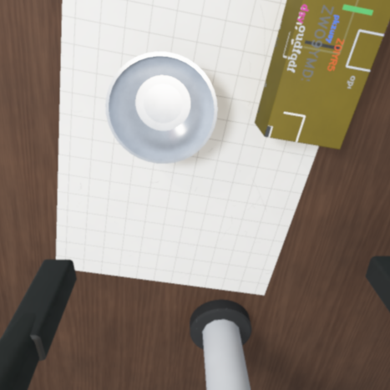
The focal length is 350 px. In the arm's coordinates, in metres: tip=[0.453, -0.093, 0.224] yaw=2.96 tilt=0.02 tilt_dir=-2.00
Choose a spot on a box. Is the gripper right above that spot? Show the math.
Box: at (321, 63)
Where the gripper would land: (190, 83)
Offset right in the image ≈ 0.116 m
Offset up in the image ≈ 0.022 m
Image right, in the arm's axes = (cos(yaw), sin(yaw)) = (cos(2.96), sin(2.96)) = (-0.984, 0.181)
Image up, in the arm's axes = (-sin(yaw), cos(yaw)) = (-0.181, -0.984)
Move = offset right * image right + offset up * image up = 0.116 * (-0.984, 0.181) + 0.022 * (-0.181, -0.984) = (-0.118, -0.001) m
New position = tip + move = (0.453, -0.093) + (-0.118, -0.001) = (0.335, -0.094) m
Length of the move = sqrt((-0.118)^2 + (-0.001)^2) = 0.118 m
Lined up (within 0.02 m)? 0.118 >= 0.02, so no
